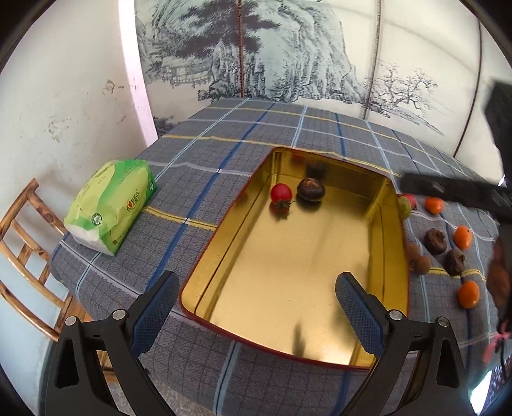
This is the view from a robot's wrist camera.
Measuring x from the photo's centre, increasing to the right, is the green packet seen at (107, 205)'s horizontal error negative or positive?
negative

If the arm picks up objects in order from the right of the image to the left, which does it grab first, the small red tomato seen at (281, 195) or the green packet seen at (107, 205)?
the small red tomato

